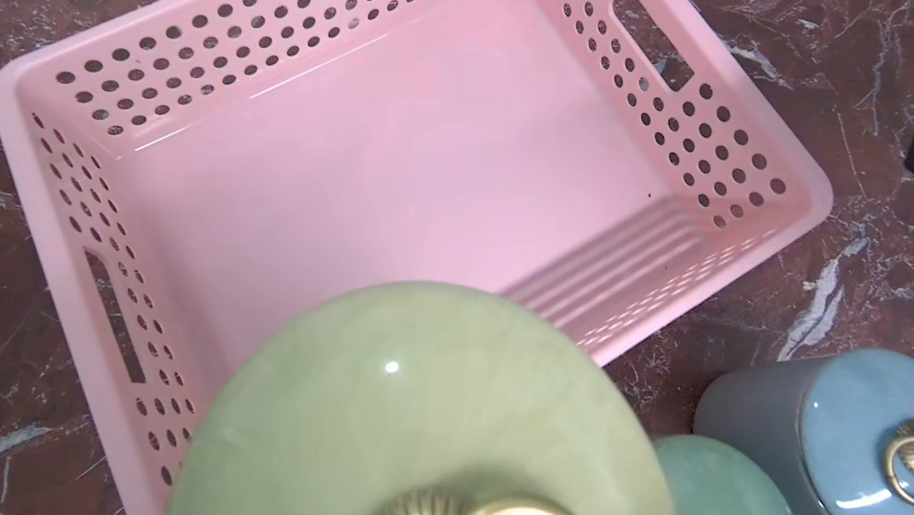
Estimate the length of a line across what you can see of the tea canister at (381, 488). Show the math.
Physical span: about 7.5 cm
Endpoints: (173, 488), (667, 488)
Span in pixels = 667 - 173 = 494 px
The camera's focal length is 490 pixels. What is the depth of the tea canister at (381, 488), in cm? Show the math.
Distance = focal length * physical span / span in pixels = 490 * 7.5 / 494 = 7.4 cm
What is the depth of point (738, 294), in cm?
30.9
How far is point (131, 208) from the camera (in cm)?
30.2
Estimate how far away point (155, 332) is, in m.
0.260
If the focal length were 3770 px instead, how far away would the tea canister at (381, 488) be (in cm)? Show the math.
Distance = focal length * physical span / span in pixels = 3770 * 7.5 / 494 = 57.2 cm
